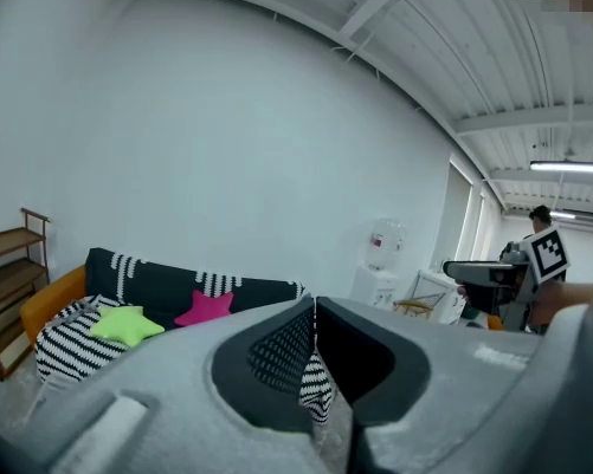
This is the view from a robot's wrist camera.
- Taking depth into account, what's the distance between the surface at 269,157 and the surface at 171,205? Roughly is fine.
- Roughly 74 cm in a straight line.
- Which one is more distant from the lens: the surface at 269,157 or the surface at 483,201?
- The surface at 483,201, it's more distant.
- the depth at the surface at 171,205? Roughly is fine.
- 105 cm, roughly.
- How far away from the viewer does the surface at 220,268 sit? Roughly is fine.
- 125 cm or so.
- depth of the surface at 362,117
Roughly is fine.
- The camera is 132 cm from the surface at 362,117.
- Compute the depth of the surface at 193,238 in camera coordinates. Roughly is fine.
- About 115 cm from the camera.
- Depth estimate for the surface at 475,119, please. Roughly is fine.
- Maybe 132 cm.
